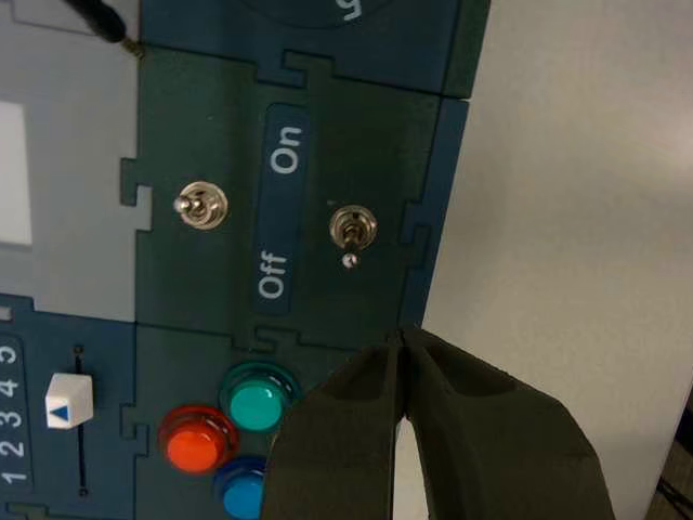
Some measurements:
Report the point-to-point distance between the spot at (56, 129) and the spot at (109, 355). (Unit: cm) Round it.
Answer: 9
I need to know if the spot at (190, 41) is closer than 7.7cm to the camera.
Answer: Nope
The spot at (479, 479) is it farther from camera than the spot at (665, 193)?
Answer: Nope
What is the distance between the camera and the spot at (187, 254)? (Unit: cm) Round it.
Answer: 17
How much is the distance from the spot at (665, 193) to the spot at (234, 215)? (Unit: cm) Round it.
Answer: 24
What's the camera depth reading for the spot at (56, 129)? (Unit: cm) Round it.
Answer: 16
how far is the spot at (187, 254) from the spot at (190, 41) in real life
(Unit: cm) Round it.
Answer: 7
depth from camera for the spot at (109, 355)
(Unit: cm) Round it.
Answer: 19
